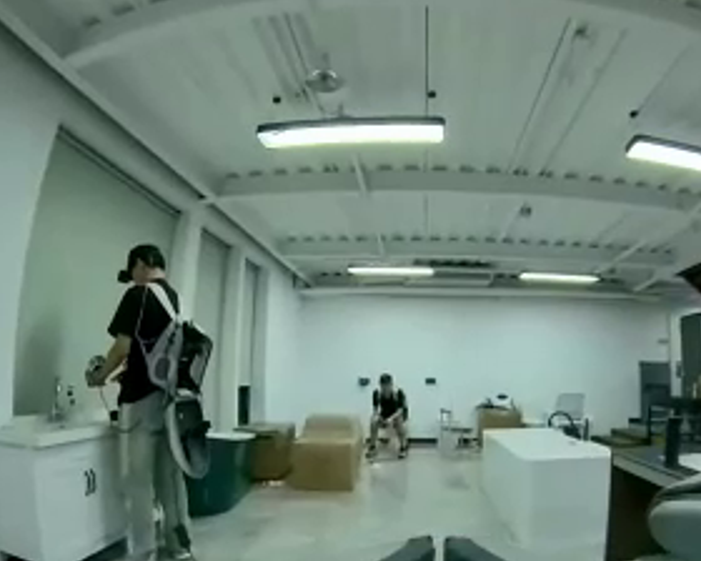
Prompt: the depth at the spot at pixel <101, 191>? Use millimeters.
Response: 2709 mm.

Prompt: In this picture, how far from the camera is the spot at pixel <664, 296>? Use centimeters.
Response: 412.4 cm.

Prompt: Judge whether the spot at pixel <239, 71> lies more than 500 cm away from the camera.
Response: Nope.

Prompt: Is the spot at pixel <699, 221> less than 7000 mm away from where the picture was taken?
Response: Yep.

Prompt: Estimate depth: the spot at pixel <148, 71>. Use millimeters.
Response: 2371 mm.

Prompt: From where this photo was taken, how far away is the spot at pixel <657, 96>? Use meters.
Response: 1.985 m.

